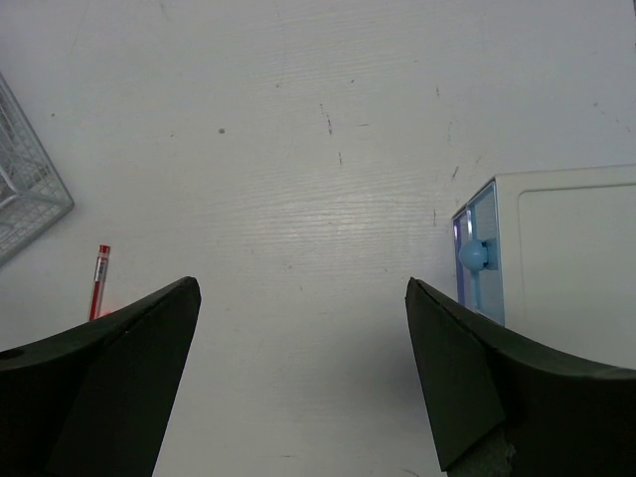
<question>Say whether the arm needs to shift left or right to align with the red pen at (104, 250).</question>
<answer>left</answer>
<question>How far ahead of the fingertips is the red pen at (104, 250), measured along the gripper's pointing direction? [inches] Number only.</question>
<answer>6.8</answer>
